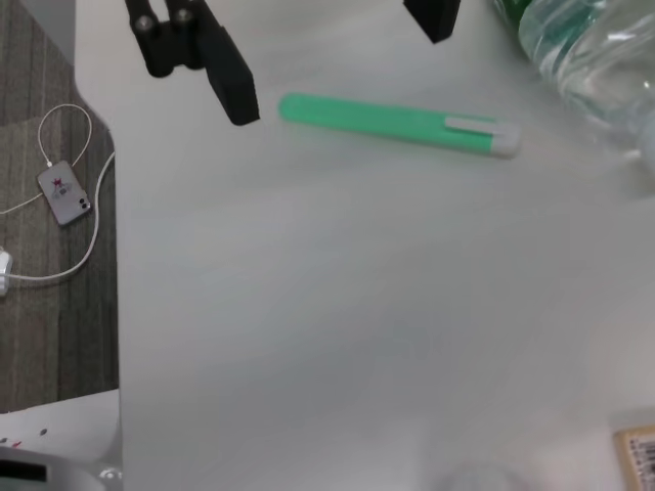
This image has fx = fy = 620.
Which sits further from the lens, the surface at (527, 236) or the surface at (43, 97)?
surface at (43, 97)
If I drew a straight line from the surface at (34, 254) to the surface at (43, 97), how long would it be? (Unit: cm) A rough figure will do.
41
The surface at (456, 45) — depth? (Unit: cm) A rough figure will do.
35
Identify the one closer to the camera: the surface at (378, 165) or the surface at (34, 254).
surface at (378, 165)
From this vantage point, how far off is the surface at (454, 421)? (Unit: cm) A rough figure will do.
27
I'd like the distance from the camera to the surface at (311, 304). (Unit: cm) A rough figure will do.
30
